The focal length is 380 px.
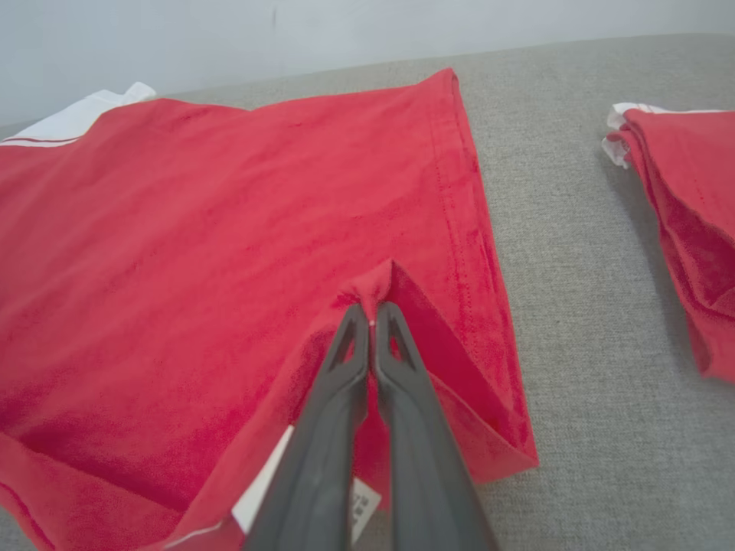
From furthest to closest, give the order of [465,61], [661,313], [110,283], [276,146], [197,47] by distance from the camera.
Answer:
[197,47], [465,61], [276,146], [110,283], [661,313]

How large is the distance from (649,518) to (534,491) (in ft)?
0.130

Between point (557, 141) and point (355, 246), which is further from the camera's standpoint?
point (557, 141)

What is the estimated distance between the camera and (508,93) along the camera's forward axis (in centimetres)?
26.6

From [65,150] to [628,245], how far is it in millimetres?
393

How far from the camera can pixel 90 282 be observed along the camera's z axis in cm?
21.3

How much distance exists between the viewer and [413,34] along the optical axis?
1.489ft

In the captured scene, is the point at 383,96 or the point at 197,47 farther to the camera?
the point at 197,47

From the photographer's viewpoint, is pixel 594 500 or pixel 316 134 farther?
pixel 316 134

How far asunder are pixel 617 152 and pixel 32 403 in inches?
12.77

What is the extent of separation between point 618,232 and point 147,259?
0.822ft

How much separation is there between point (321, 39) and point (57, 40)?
0.325 meters

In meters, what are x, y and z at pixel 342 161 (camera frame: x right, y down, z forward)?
(-0.015, -0.071, 0.238)

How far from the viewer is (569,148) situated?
0.220m

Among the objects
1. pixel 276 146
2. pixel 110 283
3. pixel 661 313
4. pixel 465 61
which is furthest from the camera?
pixel 465 61

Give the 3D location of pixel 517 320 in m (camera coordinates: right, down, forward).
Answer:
(0.067, 0.020, 0.163)

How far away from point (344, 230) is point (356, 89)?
15.4 centimetres

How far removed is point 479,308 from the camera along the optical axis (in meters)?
0.163

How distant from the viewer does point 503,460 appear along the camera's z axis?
0.406ft

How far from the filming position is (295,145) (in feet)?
0.834

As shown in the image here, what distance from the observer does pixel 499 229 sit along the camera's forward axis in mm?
191

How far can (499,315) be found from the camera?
16.1cm

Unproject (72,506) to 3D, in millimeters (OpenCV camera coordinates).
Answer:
(-113, 88, 136)
